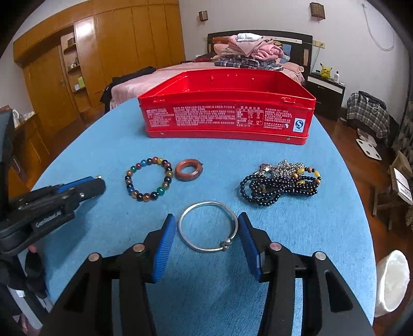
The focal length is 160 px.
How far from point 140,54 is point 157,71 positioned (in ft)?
4.818

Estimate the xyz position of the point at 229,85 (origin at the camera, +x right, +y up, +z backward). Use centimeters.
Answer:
(5.6, 22.4, -34.1)

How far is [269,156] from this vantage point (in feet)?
0.575

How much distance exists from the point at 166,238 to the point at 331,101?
2004 millimetres

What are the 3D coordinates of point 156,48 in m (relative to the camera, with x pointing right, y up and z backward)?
(-1.038, 2.628, -2.347)

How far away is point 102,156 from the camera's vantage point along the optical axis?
0.214 metres

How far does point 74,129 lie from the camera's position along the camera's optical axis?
1949mm

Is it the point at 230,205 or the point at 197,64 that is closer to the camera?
the point at 230,205

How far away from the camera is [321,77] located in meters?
1.159

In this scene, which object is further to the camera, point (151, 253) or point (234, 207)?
point (234, 207)

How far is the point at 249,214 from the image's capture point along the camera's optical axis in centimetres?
12.6

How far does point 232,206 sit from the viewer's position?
132mm

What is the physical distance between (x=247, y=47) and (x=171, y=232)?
1.394 metres

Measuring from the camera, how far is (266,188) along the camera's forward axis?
0.133m

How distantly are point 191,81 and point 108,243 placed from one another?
0.384 meters

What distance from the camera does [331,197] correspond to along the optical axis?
0.406 feet
